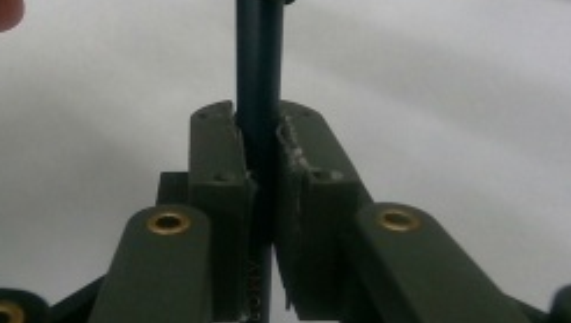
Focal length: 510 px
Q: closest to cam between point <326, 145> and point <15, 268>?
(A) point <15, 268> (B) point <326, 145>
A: (B)
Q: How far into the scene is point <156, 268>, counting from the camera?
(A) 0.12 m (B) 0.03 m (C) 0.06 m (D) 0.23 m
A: (C)
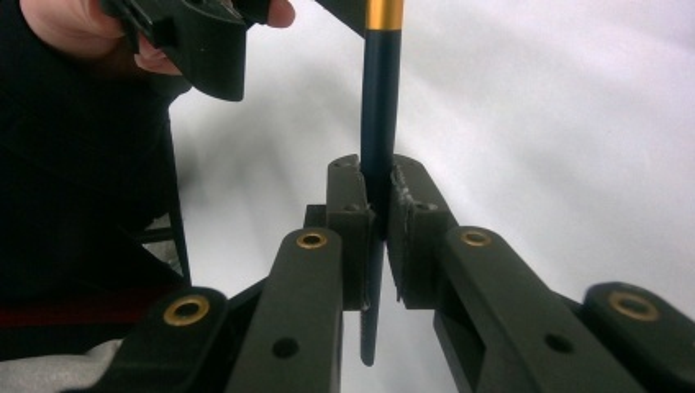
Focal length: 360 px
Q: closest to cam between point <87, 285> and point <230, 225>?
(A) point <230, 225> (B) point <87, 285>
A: (A)
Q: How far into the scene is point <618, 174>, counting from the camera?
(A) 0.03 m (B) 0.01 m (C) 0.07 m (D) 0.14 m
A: (D)
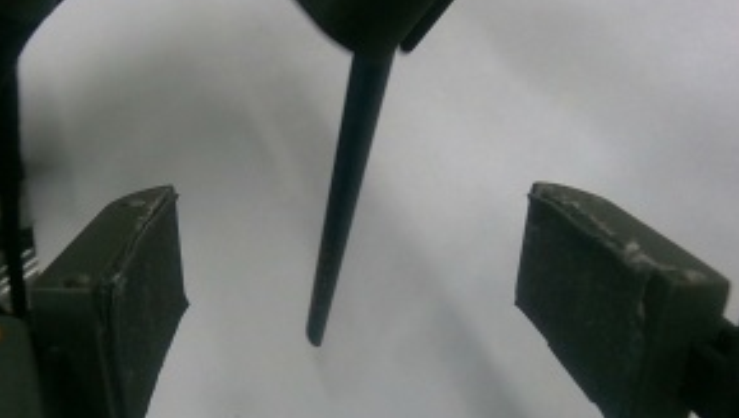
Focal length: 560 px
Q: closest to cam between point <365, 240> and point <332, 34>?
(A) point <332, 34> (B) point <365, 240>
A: (A)
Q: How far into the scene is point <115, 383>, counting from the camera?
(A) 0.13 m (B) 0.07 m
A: (B)
